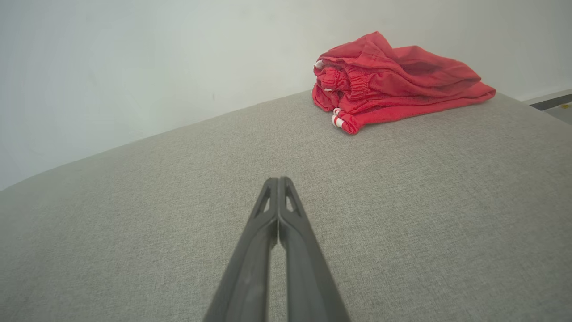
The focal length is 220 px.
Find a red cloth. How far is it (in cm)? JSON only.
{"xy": [388, 84], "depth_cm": 26.1}
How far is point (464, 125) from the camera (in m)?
0.24
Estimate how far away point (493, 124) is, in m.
0.24
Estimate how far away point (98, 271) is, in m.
0.20
